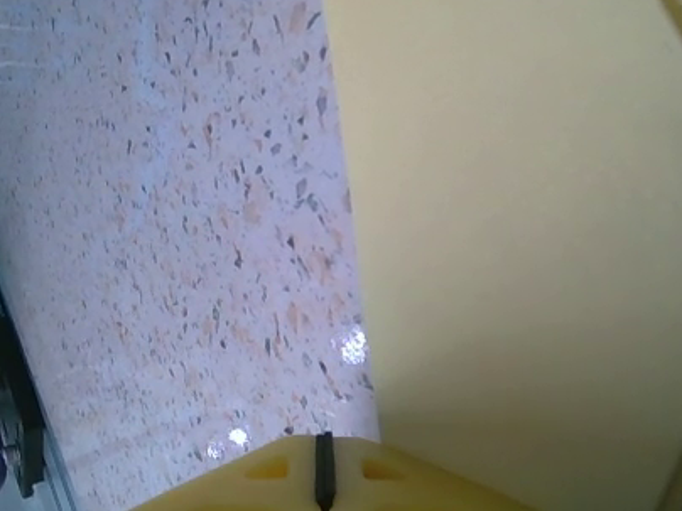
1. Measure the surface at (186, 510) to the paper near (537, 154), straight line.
That's roughly 5.1 cm.
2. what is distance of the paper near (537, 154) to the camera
6.3 cm.
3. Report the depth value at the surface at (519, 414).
Around 7.1 cm.
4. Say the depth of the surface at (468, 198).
It's 7.2 cm away.
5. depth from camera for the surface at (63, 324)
It's roughly 25.7 cm from the lens.
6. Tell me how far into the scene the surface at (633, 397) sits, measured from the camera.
That's 6.1 cm.
